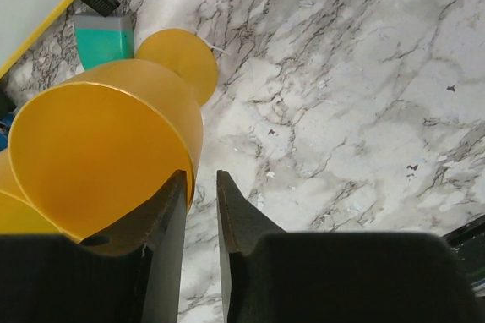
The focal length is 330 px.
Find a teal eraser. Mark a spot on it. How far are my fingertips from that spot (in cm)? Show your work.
Where the fingertips would meet: at (202, 178), depth ≈ 14.9 cm
Teal eraser: at (105, 39), depth ≈ 26.4 cm
Forward = object depth - fingertip depth = 26.4 - 14.9 = 11.5 cm
Right of the fingertips ≈ -8.3 cm
Down from the fingertips ≈ -9.6 cm
Straight-line distance = √(forward² + right² + down²) = √(11.5² + (-8.3)² + (-9.6)²) = 17.1 cm
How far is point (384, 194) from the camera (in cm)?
32.7
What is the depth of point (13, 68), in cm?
30.9
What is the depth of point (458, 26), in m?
0.252
